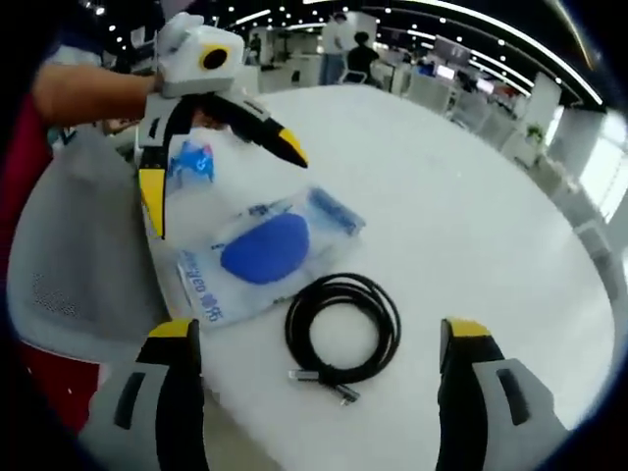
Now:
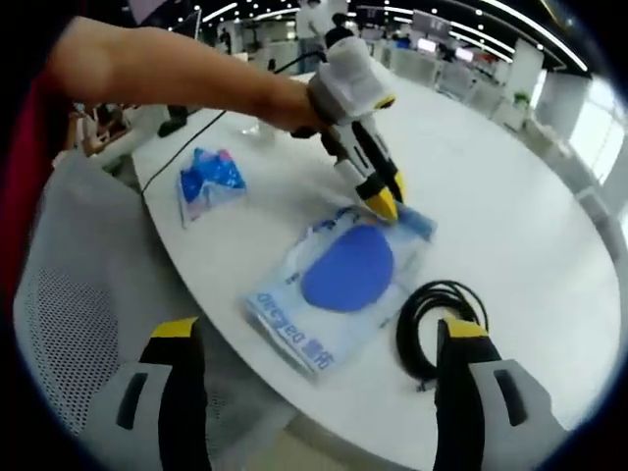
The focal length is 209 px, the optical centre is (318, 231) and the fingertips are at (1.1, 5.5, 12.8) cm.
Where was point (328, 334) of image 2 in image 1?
[226, 294]
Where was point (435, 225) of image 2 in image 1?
[361, 222]
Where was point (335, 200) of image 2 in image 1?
[278, 193]
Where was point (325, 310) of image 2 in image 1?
[234, 275]
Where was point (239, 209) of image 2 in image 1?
[203, 191]
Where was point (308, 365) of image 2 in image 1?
[201, 313]
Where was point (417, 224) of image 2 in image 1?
[343, 218]
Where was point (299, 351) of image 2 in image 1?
[197, 300]
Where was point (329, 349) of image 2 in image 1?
[221, 306]
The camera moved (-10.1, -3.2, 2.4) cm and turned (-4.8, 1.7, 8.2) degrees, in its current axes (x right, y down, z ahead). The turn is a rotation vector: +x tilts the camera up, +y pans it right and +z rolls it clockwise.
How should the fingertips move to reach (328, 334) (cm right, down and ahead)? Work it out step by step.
Same point in image 1: (226, 294)
Lens distortion: too large to triangulate
Estimated depth ≈ 17.9 cm
Right of the camera ≈ 1.0 cm
Down from the camera ≈ 9.6 cm
Offset = (right, down, depth) − fingertips = (1.0, 9.6, 17.9) − (1.1, 5.5, 12.8) = (-0.1, 4.1, 5.1) cm
If I closed now, would that point be between the fingertips? no
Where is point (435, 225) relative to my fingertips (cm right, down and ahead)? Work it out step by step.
Same point in image 1: (361, 222)
Lens distortion: too large to triangulate
Estimated depth ≈ 22.1 cm
Right of the camera ≈ 14.0 cm
Down from the camera ≈ -0.8 cm
Offset = (right, down, depth) − fingertips = (14.0, -0.8, 22.1) − (1.1, 5.5, 12.8) = (12.9, -6.3, 9.3) cm
If I closed now, would that point be between the fingertips? no
